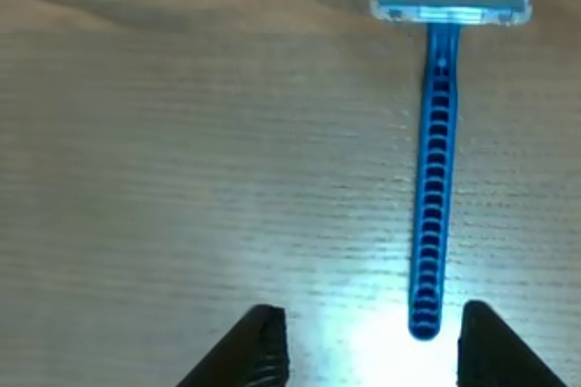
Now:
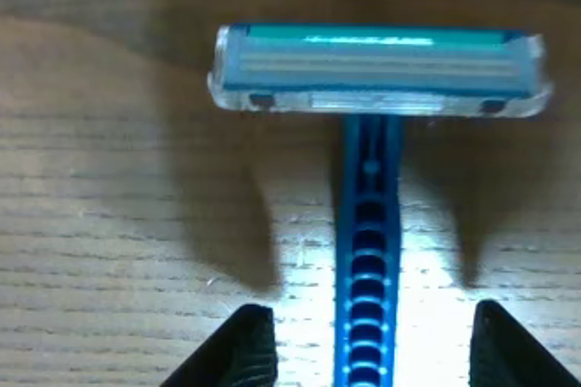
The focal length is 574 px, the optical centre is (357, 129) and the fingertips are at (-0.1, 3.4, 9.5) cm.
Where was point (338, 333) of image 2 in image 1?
[419, 158]
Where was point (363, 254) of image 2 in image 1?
[437, 109]
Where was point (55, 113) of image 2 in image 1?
[275, 33]
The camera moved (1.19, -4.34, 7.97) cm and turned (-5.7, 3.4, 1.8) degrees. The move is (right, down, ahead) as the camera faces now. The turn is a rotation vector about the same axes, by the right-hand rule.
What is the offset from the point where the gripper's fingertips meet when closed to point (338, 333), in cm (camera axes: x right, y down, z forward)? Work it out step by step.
Match in image 1: (419, 158)
Lens distortion: small
With the camera's turn undone = (419, 158) rotated by (5.7, -3.4, -1.8) degrees = (385, 99)
Parallax in y = 99 - 333 = -234 px
Pixels from centre = 99 - 129 = -30 px
Depth = (focal length · move down - pixels from centre · move ahead) / parallax = (574 · (-4.34) - (-30) · 7.97) / (-234) = (-2491.16 - (-239.1)) / (-234) = -2252.06 / (-234) = 9.6 cm
Right of the camera = (x - centre x) · depth / focal length = (338 - 357) · 9.6 / 574 = -0.3 cm
Down from the camera = (y - centre y) · depth / focal length = (333 - 129) · 9.6 / 574 = 3.4 cm
From the fingertips = (right, down, depth) - fingertips = (-0.3, 3.4, 9.6) - (-0.1, 3.4, 9.5) = (-0.2, 0.0, 0.1) cm
Between the fingers? yes
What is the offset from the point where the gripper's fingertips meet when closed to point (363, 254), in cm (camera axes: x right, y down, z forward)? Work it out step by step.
Match in image 1: (437, 109)
Lens distortion: small
With the camera's turn undone = (437, 109) rotated by (5.7, -3.4, -1.8) degrees = (401, 50)
Parallax in y = 50 - 254 = -204 px
Pixels from centre = 50 - 129 = -79 px
Depth = (focal length · move down - pixels from centre · move ahead) / parallax = (574 · (-4.34) - (-79) · 7.97) / (-204) = (-2491.16 - (-629.63)) / (-204) = -1861.53 / (-204) = 9.1 cm
Right of the camera = (x - centre x) · depth / focal length = (363 - 357) · 9.1 / 574 = 0.1 cm
Down from the camera = (y - centre y) · depth / focal length = (254 - 129) · 9.1 / 574 = 2.0 cm
From the fingertips = (right, down, depth) - fingertips = (0.1, 2.0, 9.1) - (-0.1, 3.4, 9.5) = (0.2, -1.4, -0.4) cm
Between the fingers? maybe
